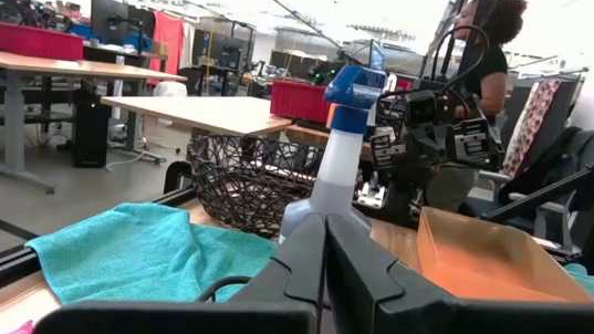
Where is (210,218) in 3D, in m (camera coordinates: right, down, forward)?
(-0.145, 0.087, 0.601)

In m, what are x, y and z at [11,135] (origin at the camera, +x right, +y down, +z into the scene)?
(-2.169, -0.239, 2.680)

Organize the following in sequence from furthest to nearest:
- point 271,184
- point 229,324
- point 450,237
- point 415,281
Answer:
point 450,237
point 271,184
point 415,281
point 229,324

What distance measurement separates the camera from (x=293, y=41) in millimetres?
5220

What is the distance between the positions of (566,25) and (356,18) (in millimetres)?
2606

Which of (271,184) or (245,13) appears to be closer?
(271,184)

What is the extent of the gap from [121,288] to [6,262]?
11.9cm

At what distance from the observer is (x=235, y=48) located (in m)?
5.174

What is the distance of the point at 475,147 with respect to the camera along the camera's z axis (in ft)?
1.843

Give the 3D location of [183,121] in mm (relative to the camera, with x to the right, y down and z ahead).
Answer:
(-512, -206, 1605)

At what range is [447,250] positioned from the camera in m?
0.651

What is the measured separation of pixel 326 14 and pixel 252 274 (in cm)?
515.3

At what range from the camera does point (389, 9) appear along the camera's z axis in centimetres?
491.6

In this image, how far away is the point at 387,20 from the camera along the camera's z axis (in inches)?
195.15

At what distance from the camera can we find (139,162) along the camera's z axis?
3.743m

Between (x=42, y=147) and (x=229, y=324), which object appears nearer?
(x=229, y=324)

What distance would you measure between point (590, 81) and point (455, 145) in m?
4.987

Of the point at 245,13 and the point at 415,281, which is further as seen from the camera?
the point at 245,13

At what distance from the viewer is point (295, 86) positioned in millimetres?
2240

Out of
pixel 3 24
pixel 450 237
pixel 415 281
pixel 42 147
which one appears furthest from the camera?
pixel 42 147

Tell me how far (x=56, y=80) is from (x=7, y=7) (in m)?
0.686

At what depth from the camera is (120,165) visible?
11.502ft

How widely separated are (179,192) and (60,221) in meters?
2.082
